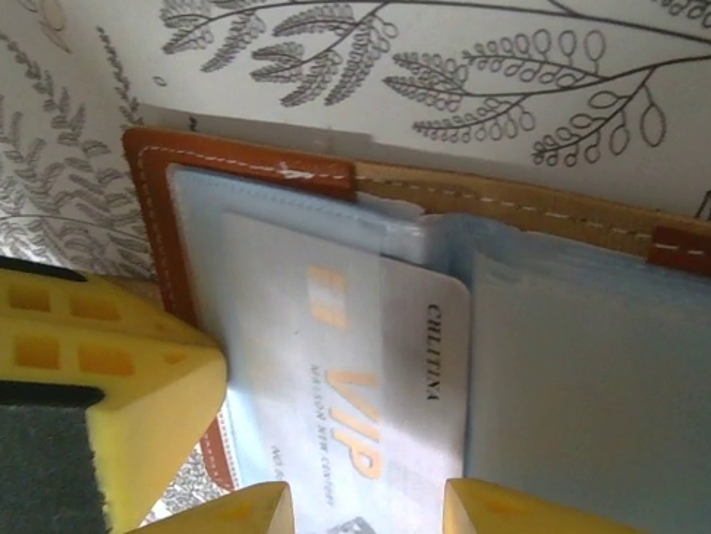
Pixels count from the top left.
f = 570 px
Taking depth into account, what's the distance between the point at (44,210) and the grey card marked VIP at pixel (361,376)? 116 mm
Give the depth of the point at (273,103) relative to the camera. 100 mm
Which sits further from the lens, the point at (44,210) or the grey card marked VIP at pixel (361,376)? the point at (44,210)
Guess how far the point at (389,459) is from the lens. 108 mm
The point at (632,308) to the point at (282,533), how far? 59 mm
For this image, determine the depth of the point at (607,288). 74 mm
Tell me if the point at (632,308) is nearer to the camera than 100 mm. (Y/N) Y
